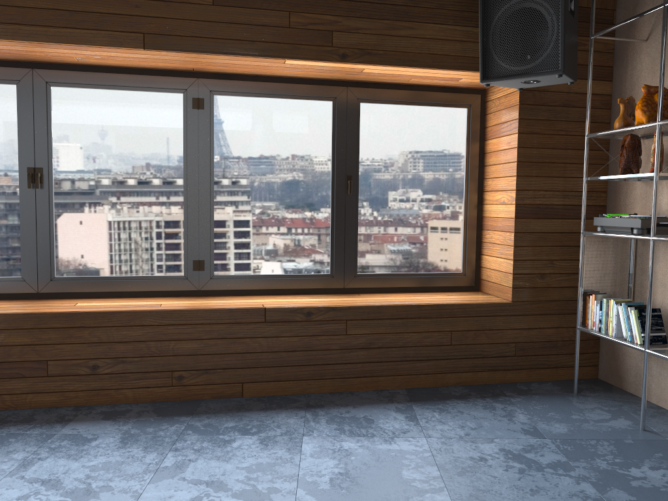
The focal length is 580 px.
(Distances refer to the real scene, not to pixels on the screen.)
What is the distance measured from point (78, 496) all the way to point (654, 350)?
8.95 ft

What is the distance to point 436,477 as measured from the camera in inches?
95.2

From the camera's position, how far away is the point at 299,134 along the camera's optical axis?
3812 mm

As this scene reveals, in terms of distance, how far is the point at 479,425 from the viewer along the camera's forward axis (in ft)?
9.88

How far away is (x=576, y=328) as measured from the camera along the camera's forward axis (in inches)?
137

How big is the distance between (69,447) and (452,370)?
7.23 feet

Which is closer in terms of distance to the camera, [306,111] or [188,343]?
[188,343]

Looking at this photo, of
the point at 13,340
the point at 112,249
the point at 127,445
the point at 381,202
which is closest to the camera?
the point at 127,445

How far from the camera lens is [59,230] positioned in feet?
11.7

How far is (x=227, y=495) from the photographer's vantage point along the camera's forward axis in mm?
2247

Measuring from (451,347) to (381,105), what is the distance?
5.47ft

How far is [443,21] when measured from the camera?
347 cm

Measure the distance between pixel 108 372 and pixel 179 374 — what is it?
38 cm

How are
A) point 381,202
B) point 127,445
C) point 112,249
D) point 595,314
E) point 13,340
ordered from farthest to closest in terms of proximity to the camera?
point 381,202, point 112,249, point 595,314, point 13,340, point 127,445

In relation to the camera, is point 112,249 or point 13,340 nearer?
point 13,340

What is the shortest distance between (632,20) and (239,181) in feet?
7.93

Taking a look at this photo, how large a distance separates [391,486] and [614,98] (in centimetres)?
285

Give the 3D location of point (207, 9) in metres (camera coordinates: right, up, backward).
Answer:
(-0.70, 1.32, -3.18)

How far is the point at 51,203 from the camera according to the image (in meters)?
3.53

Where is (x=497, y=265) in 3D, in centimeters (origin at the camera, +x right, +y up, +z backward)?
(110, -11, -388)

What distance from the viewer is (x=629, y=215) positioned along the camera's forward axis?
338 cm

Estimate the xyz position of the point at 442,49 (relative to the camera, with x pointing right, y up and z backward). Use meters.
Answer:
(0.65, 1.20, -3.48)

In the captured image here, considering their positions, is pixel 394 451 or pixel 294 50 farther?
pixel 294 50
